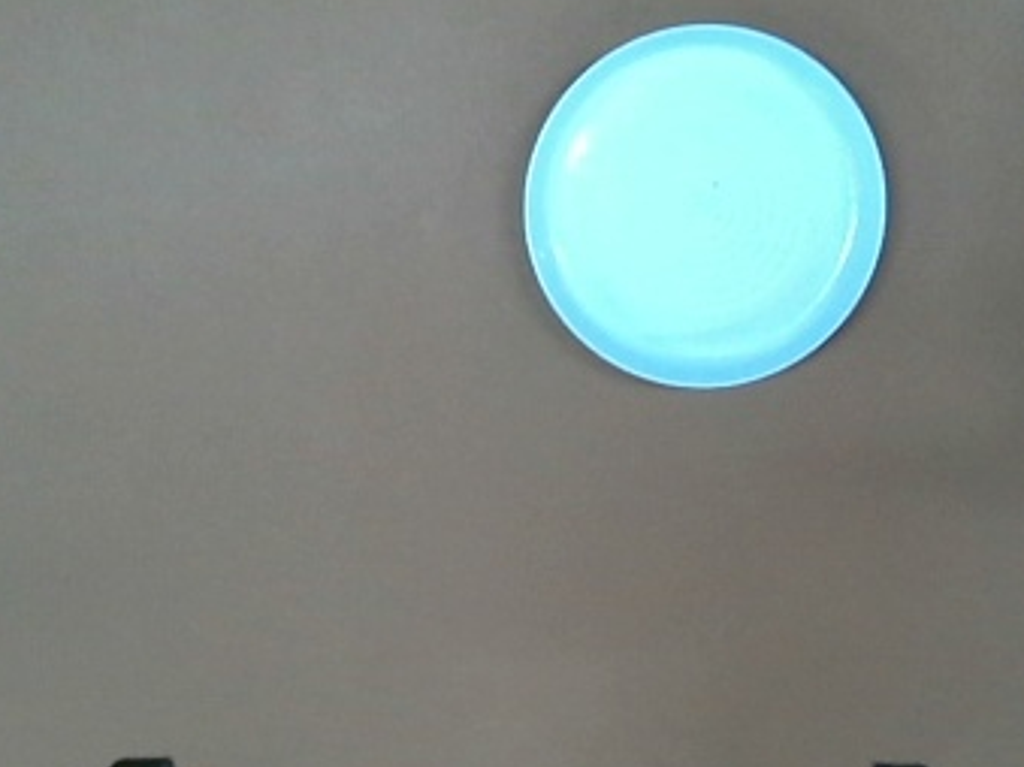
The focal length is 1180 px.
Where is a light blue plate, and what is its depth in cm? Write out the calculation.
Position in the image: (702, 179)
Edges: (705, 25), (705, 388)
Apparent size = 388 − 25 = 363 px
Actual size ≈ 18.6 cm
Distance = focal length × actual size / apparent size = 1180 × 18.6 / 363 = 60.5 cm
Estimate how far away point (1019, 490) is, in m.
0.636
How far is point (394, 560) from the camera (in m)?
0.668
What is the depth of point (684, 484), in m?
0.648
